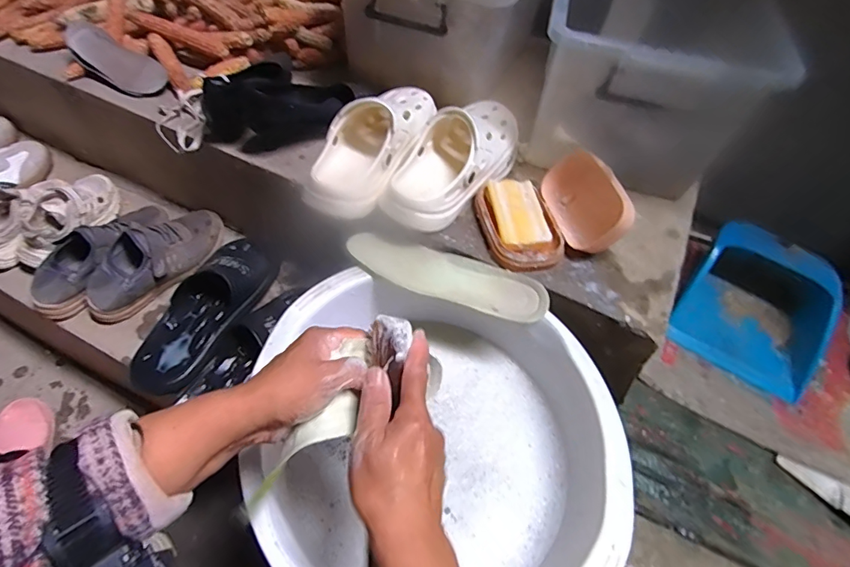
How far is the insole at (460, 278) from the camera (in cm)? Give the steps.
Edge pixels: (346, 247), (549, 307)
Real size across the view ~ 26.5 cm
Size in pixels = sqrt((549 - 346)**2 + (307 - 247)**2) = 212 px
Focal length ~ 470 px
Depth = focal length * real size / size in pixels = 470 * 26.5 / 212 = 58.8 cm
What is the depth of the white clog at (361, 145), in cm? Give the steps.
Edge pixels: (405, 87), (323, 214)
Real size across the view ~ 21.5 cm
Size in pixels = sqrt((405 - 323)**2 + (214 - 87)**2) = 151 px
Depth = focal length * real size / size in pixels = 470 * 21.5 / 151 = 66.9 cm
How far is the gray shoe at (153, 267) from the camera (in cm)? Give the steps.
Edge pixels: (87, 308), (216, 214)
Real size across the view ~ 25.8 cm
Size in pixels = sqrt((216 - 87)**2 + (308 - 214)**2) = 160 px
Depth = focal length * real size / size in pixels = 470 * 25.8 / 160 = 75.8 cm
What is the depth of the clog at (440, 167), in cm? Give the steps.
Edge pixels: (502, 104), (406, 227)
Real size across the view ~ 21.8 cm
Size in pixels = sqrt((502 - 406)**2 + (227 - 104)**2) = 156 px
Depth = focal length * real size / size in pixels = 470 * 21.8 / 156 = 65.7 cm
